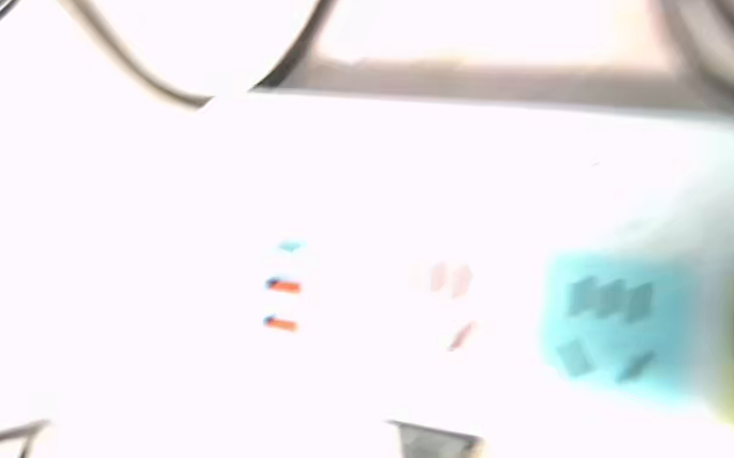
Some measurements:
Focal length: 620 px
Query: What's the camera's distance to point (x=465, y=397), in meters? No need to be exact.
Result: About 0.16 meters
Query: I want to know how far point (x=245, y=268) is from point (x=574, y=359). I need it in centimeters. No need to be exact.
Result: About 9 centimeters
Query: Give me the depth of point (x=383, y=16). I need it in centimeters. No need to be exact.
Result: About 19 centimeters
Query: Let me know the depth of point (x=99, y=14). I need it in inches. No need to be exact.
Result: About 9 inches
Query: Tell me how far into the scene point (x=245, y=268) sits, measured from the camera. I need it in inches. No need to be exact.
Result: About 7 inches
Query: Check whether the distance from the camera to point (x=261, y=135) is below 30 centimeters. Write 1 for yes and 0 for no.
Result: 1
